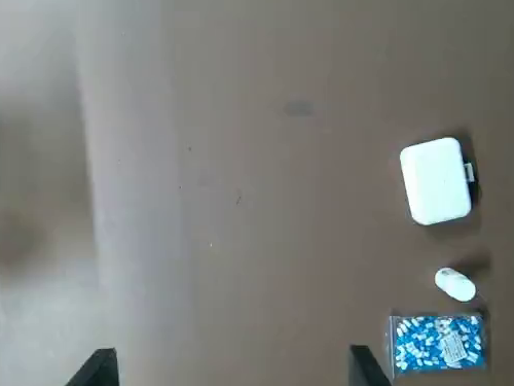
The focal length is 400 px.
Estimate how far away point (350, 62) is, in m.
0.54
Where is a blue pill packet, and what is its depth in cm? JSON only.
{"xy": [427, 343], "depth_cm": 57.0}
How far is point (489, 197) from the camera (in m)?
0.56
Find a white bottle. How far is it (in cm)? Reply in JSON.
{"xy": [454, 283], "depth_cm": 52.4}
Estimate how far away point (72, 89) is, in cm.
56.0
